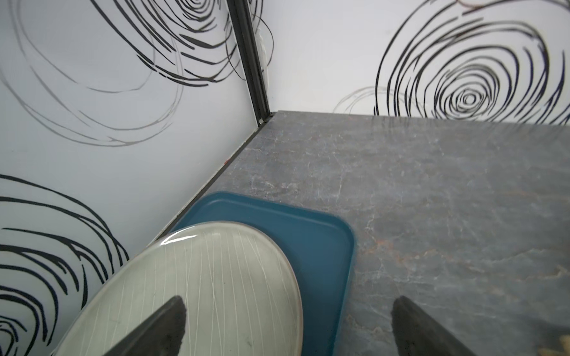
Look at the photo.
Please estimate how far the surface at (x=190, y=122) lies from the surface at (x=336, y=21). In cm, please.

33.0 cm

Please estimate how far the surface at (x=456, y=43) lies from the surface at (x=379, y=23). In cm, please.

13.4 cm

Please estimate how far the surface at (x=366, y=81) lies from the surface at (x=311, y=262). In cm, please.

38.2 cm

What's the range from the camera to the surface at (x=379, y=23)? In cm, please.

39.1 cm

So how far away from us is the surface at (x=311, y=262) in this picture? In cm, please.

22.2 cm

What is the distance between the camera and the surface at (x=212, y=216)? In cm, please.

29.2 cm

